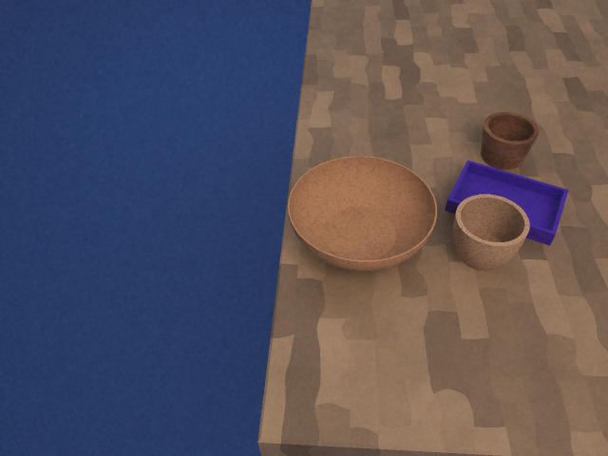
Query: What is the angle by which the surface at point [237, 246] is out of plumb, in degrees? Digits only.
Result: 90
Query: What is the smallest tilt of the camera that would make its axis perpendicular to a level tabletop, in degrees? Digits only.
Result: 42
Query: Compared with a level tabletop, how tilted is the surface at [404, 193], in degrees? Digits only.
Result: 50
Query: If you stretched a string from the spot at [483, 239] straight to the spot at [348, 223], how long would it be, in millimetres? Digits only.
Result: 120
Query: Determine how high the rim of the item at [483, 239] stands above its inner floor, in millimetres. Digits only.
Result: 36
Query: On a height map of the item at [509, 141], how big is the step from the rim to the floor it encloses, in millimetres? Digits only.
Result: 32
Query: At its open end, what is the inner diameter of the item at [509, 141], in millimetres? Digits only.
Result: 42
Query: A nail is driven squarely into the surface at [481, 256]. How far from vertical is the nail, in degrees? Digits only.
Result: 83
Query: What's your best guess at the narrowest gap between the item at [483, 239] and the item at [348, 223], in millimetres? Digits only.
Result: 14
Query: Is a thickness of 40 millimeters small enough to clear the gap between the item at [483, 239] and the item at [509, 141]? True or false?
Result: True
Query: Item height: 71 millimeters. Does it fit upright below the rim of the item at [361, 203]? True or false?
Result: False
